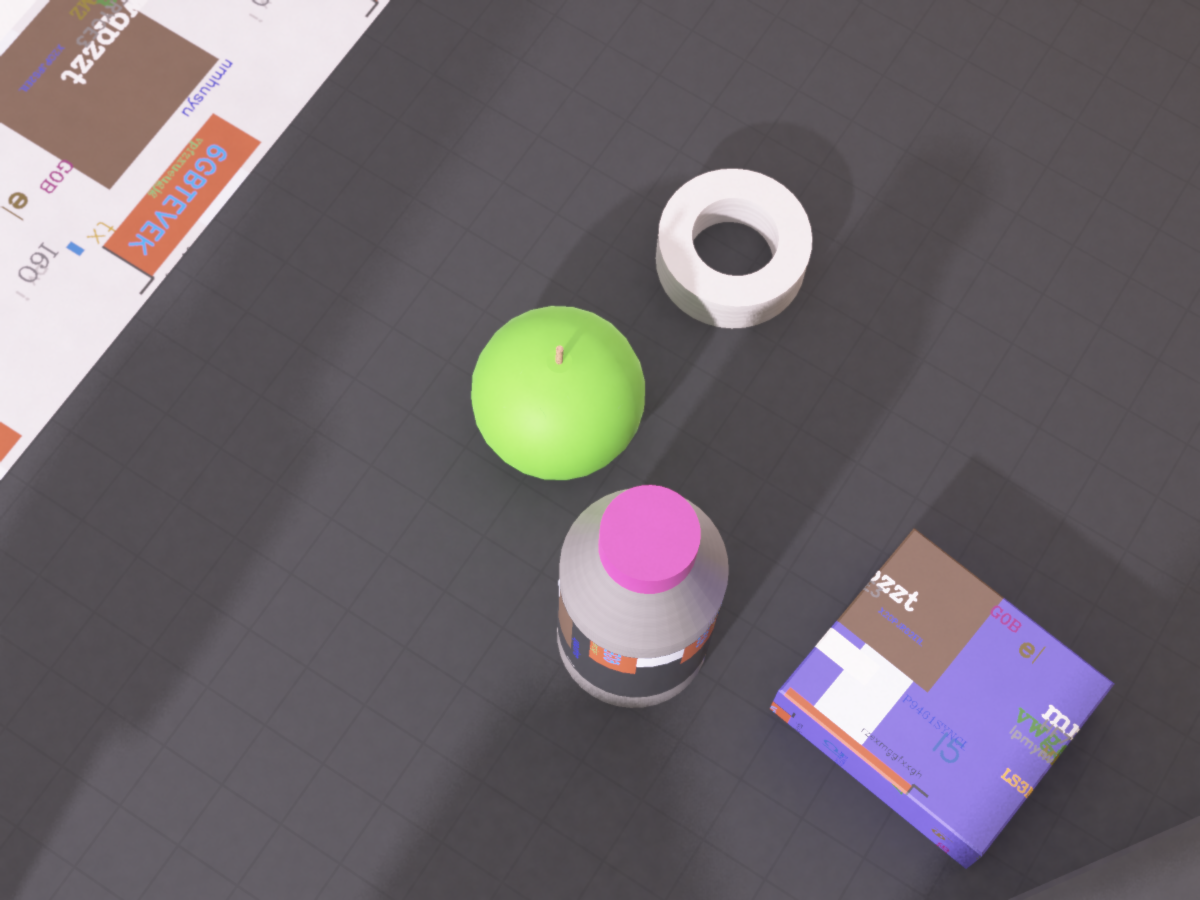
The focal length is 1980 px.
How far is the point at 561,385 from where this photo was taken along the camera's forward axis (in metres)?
0.66

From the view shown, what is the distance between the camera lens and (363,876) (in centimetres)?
65.5

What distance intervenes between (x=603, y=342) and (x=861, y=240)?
5.12 inches

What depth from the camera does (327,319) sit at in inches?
28.62

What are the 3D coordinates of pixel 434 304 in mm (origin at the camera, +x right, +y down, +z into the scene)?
(-61, -54, 730)

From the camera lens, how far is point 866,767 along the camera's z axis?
2.139ft

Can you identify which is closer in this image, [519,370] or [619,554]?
[619,554]

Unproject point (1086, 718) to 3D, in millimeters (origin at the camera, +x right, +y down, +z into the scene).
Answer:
(161, 89, 655)

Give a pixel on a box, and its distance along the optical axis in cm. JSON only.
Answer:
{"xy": [941, 698], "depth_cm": 65.5}

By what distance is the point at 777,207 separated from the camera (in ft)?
2.39

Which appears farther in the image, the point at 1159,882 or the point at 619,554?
the point at 1159,882

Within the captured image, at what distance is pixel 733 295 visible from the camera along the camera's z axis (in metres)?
0.71

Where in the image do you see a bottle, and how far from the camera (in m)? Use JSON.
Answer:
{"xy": [639, 595], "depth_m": 0.594}

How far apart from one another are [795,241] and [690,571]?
0.580ft

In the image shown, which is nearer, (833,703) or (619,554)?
(619,554)

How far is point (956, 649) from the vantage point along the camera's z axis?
0.66 metres

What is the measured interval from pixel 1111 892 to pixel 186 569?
332 mm

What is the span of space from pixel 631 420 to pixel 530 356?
42mm

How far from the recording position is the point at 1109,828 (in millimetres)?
668
